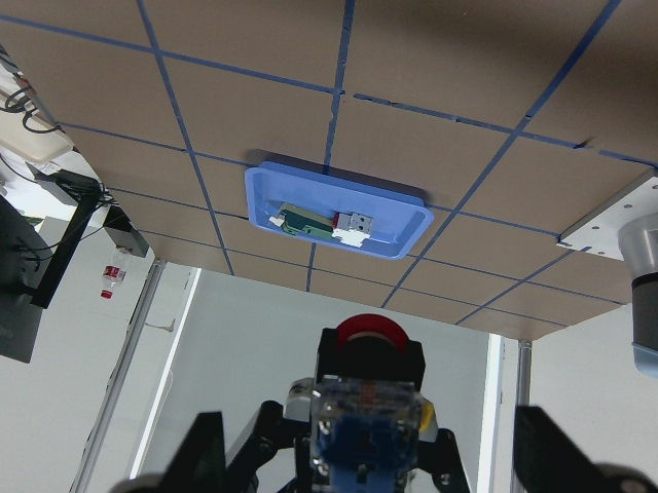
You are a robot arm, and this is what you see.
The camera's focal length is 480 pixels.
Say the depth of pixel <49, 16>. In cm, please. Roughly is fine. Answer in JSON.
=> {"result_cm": 59}
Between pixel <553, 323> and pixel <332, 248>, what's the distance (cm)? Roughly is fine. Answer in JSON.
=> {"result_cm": 66}
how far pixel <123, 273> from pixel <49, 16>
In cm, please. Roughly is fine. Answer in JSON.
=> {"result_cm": 105}
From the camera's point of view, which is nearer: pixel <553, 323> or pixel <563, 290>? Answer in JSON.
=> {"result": "pixel <563, 290>"}
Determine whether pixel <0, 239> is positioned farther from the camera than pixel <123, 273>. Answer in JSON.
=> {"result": false}
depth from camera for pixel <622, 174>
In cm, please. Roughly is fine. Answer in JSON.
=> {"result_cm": 65}
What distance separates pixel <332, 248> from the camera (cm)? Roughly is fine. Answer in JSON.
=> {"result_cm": 112}
